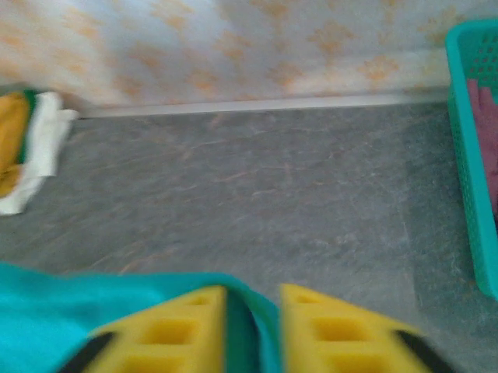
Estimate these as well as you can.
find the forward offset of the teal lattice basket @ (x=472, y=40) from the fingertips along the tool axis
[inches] about 13.7 inches
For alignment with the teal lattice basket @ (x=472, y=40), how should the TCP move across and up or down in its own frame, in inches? 10.8 inches to the right; 2.7 inches up
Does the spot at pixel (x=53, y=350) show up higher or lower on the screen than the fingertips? lower
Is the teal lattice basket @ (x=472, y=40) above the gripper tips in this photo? yes
